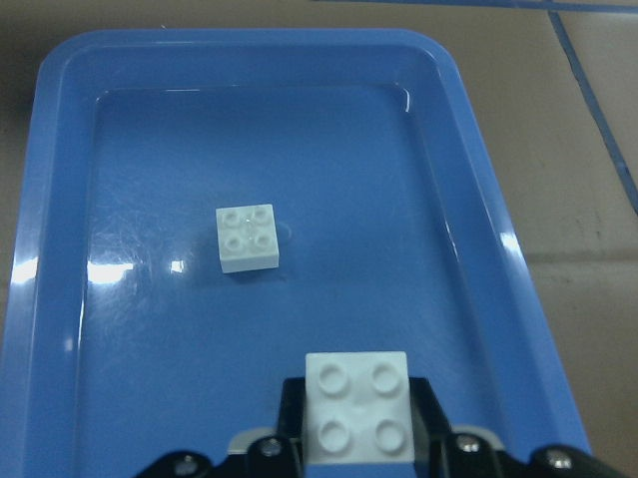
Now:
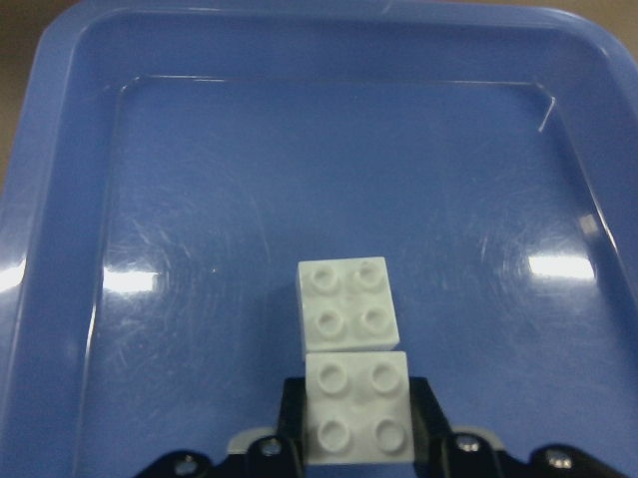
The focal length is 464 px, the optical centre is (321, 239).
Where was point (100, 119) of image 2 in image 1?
[82, 122]
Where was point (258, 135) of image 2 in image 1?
[193, 128]
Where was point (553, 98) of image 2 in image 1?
[407, 92]
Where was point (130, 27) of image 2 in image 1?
[100, 57]
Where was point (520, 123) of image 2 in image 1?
[383, 112]
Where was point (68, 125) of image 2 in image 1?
[62, 127]
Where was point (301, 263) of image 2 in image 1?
[217, 211]
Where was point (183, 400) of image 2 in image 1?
[146, 297]
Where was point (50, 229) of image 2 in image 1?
[56, 194]
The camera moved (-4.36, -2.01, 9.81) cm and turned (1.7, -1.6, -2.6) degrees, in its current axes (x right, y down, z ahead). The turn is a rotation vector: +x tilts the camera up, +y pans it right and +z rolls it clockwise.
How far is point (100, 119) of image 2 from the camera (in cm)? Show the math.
Same point in image 1: (82, 122)
Lens distortion: small
Corrected for the turn = (82, 122) rotated by (-1.7, 1.6, 2.6) degrees = (105, 128)
Parallax in y = 128 - 119 = 9 px, too small to triangulate
Estimated depth ≈ 20.0 cm
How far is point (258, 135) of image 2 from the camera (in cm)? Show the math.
Same point in image 1: (193, 128)
Lens distortion: small
Corrected for the turn = (193, 128) rotated by (-1.7, 1.6, 2.6) degrees = (212, 138)
Parallax in x = 212 - 258 = -46 px
Pixels from centre = 212 - 321 = -109 px
Depth = (focal length · move right - pixels from centre · move ahead) / parallax = (464 · (-4.36) - (-109) · 9.81) / (-46) = (-2023.04 - (-1069.29)) / (-46) = -953.75 / (-46) = 20.7 cm
